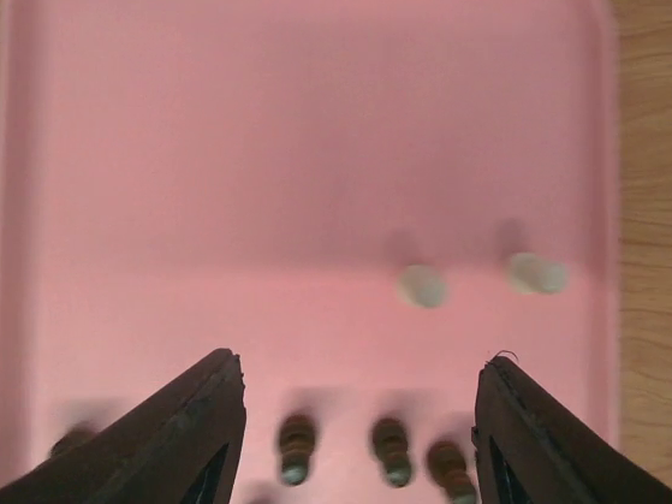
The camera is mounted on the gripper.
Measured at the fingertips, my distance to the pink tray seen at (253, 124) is 0.114 m.
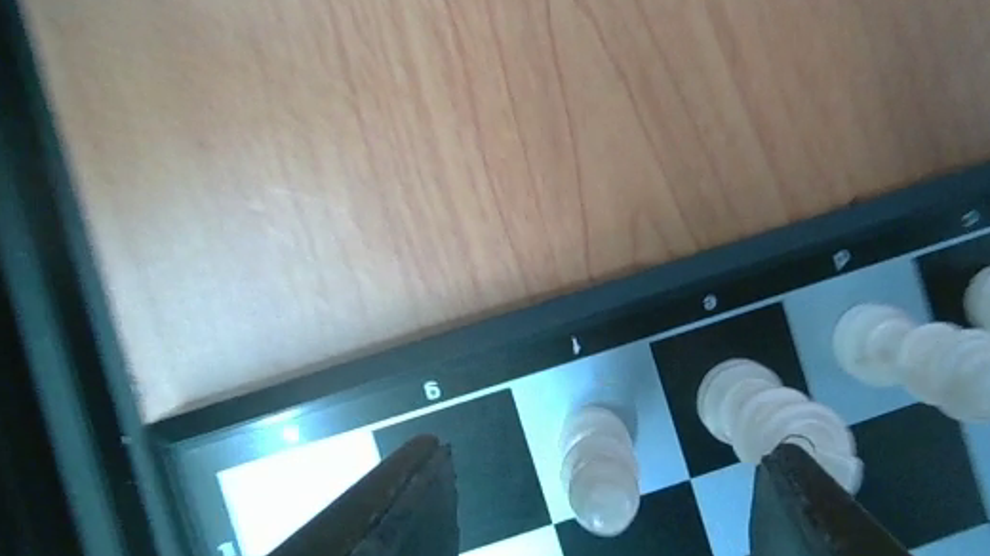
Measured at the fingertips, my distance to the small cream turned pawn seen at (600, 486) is 0.030 m.
